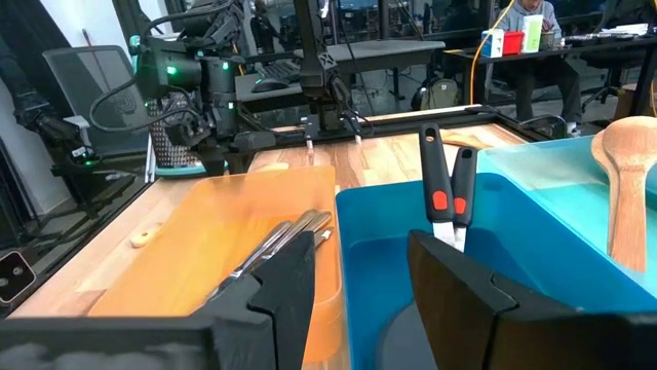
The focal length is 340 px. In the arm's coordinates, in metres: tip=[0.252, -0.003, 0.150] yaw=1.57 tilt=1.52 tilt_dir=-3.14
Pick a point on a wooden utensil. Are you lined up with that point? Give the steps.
Wooden utensil: at (630, 134)
Where the gripper would land if it went straight down: below the picture
Gap right in the picture: about 0.300 m
Gap up in the picture: about 0.255 m
Picture right, in the arm's axes = (cos(yaw), sin(yaw)) = (cos(1.57), sin(1.57)) = (0.001, 1.000)
Picture up, in the arm's axes = (-sin(yaw), cos(yaw)) = (-1.000, 0.001)
Move = gap right * picture right + gap up * picture up = 0.300 * (0.001, 1.000) + 0.255 * (-1.000, 0.001) = (-0.255, 0.300) m
New position = tip + move = (0.252, -0.003) + (-0.255, 0.300) = (-0.003, 0.297) m
Distance to move = sqrt((-0.255)^2 + 0.300^2) = 0.394 m
Lined up (within 0.02 m)? 0.394 >= 0.02, so no
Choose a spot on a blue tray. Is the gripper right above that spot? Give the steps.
Blue tray: at (524, 243)
Where the gripper would land if it went straight down: below the picture
Gap right in the picture: about 0.157 m
Gap up in the picture: about 0.181 m
Picture right, in the arm's axes = (cos(yaw), sin(yaw)) = (cos(1.57), sin(1.57)) = (0.001, 1.000)
Picture up, in the arm's axes = (-sin(yaw), cos(yaw)) = (-1.000, 0.001)
Move = gap right * picture right + gap up * picture up = 0.157 * (0.001, 1.000) + 0.181 * (-1.000, 0.001) = (-0.181, 0.157) m
New position = tip + move = (0.252, -0.003) + (-0.181, 0.157) = (0.071, 0.154) m
Distance to move = sqrt((-0.181)^2 + 0.157^2) = 0.240 m
Lined up (within 0.02 m)? 0.240 >= 0.02, so no
